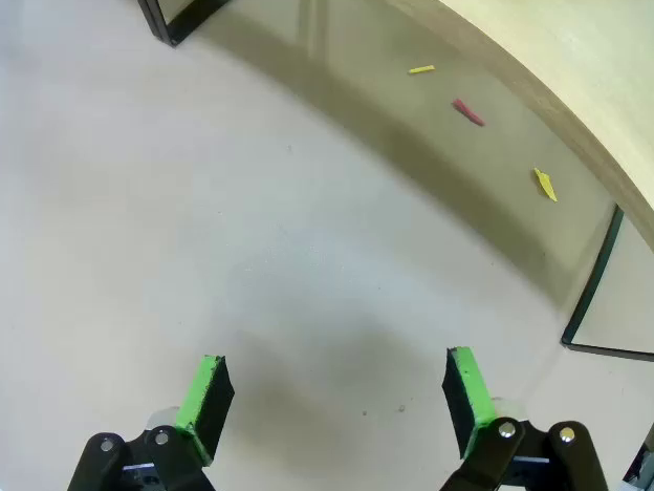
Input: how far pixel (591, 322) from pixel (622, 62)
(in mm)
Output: 239
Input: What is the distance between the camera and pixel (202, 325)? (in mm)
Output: 233
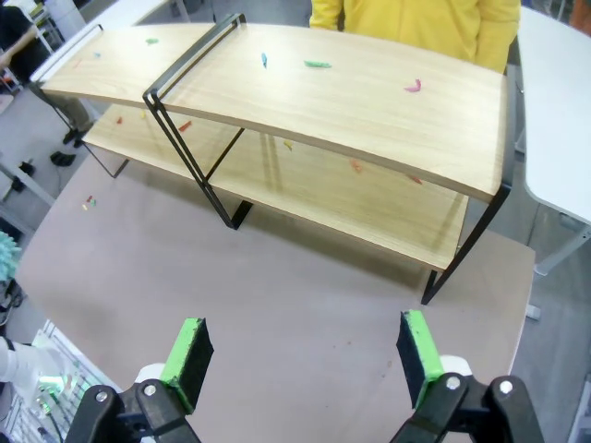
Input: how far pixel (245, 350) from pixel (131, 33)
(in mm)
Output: 643
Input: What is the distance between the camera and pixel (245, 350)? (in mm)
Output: 559
